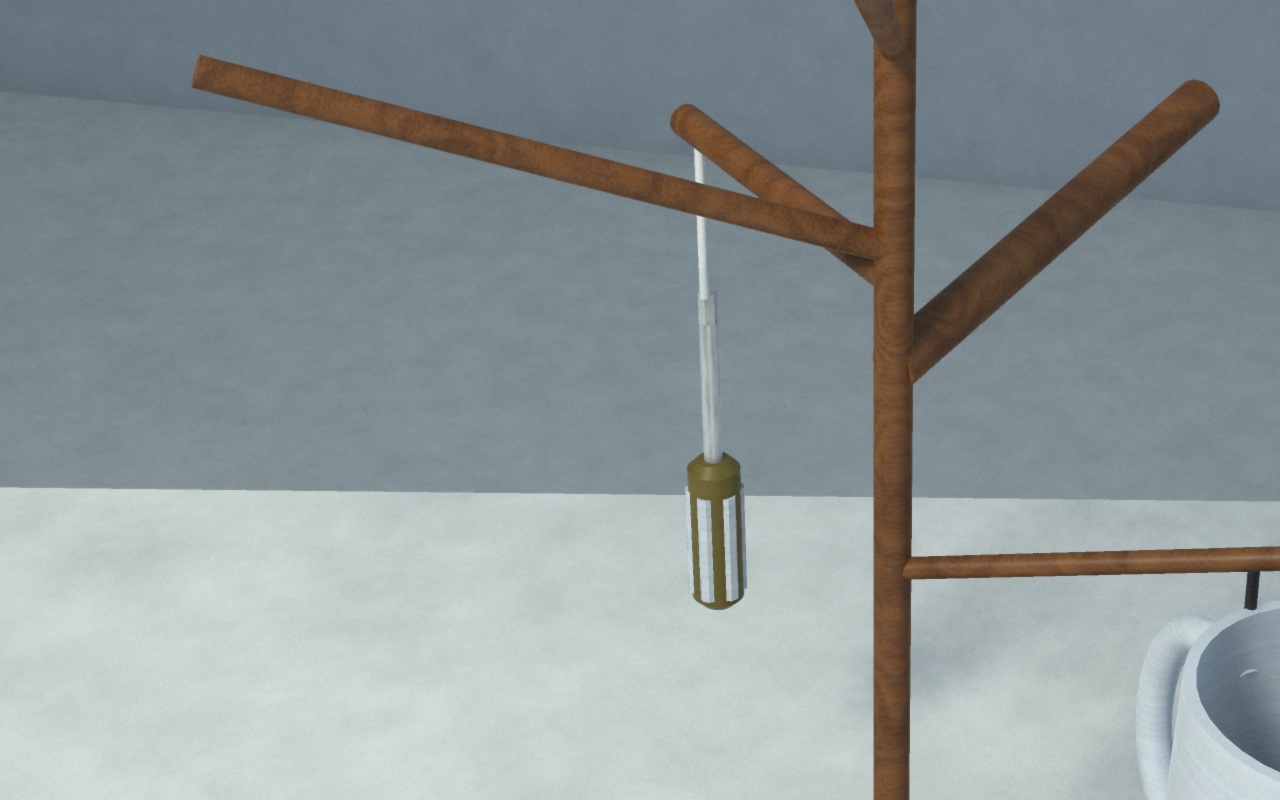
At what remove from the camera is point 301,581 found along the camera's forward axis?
92.2 centimetres

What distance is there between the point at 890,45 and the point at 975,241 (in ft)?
8.89

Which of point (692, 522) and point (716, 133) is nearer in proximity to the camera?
point (716, 133)

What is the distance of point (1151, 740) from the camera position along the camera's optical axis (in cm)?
61.6

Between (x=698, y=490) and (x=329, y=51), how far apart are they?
3.06m

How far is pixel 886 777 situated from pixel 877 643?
0.04m

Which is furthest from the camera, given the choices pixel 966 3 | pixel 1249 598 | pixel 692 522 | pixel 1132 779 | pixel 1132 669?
pixel 966 3

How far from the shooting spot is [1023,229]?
60.5 cm

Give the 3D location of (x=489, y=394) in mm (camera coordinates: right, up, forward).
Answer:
(-187, 7, 2823)

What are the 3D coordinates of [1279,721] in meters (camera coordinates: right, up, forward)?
(0.164, -0.082, 0.582)

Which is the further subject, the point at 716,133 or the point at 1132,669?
the point at 1132,669

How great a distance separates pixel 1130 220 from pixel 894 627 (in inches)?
105.76

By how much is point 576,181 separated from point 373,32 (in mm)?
3137

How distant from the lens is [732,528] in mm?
696

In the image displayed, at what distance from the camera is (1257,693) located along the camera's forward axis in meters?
0.58

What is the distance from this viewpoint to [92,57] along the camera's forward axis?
12.531ft

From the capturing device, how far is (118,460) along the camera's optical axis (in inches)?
106.95

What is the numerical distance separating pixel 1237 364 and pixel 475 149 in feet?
7.87

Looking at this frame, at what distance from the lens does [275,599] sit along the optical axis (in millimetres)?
911

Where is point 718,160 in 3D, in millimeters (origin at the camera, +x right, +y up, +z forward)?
(22, 66, 625)

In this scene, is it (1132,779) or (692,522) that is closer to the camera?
(692,522)

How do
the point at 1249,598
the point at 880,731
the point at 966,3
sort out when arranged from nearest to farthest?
the point at 1249,598, the point at 880,731, the point at 966,3

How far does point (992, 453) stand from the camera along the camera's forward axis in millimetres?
2630
